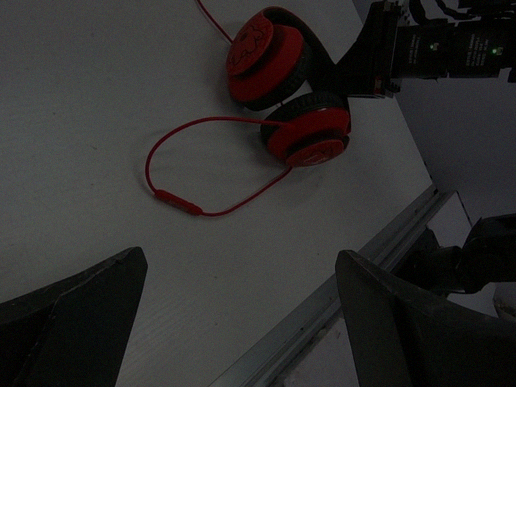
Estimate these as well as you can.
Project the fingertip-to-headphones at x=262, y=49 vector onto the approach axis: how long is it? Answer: about 22.2 cm
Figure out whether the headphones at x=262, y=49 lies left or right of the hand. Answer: right
